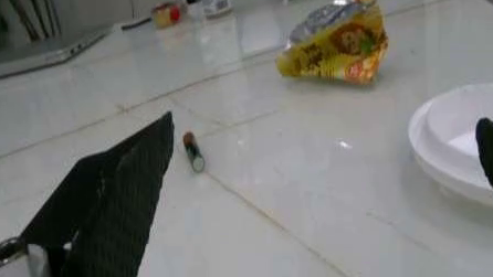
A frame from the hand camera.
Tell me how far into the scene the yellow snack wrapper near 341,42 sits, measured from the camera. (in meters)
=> 0.340 m
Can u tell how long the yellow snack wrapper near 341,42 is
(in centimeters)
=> 8.7 cm
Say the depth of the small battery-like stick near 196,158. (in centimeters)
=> 26.8 cm
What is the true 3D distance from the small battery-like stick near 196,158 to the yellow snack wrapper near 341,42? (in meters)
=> 0.160 m
